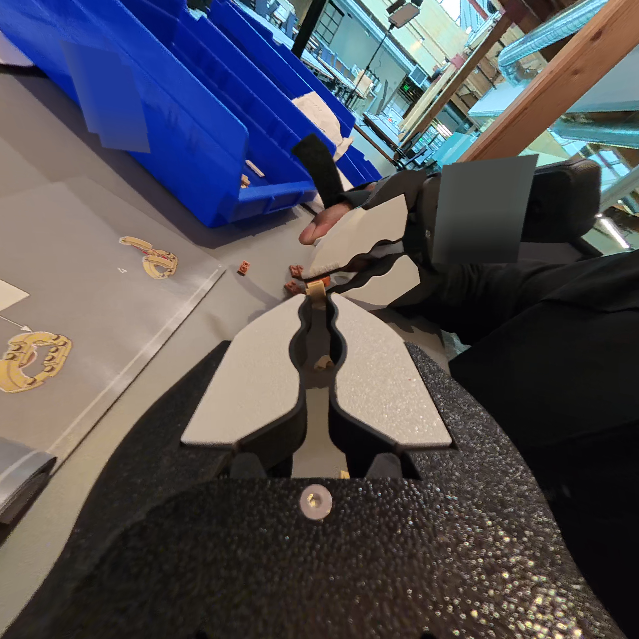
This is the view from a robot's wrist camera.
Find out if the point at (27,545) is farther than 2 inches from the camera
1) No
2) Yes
2) Yes
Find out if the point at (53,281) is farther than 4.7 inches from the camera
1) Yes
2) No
1) Yes
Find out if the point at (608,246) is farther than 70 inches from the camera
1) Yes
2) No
1) Yes
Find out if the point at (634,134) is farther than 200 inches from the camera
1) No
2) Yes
1) No
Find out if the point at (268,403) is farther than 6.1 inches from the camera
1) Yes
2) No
2) No
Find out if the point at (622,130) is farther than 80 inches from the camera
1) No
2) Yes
2) Yes
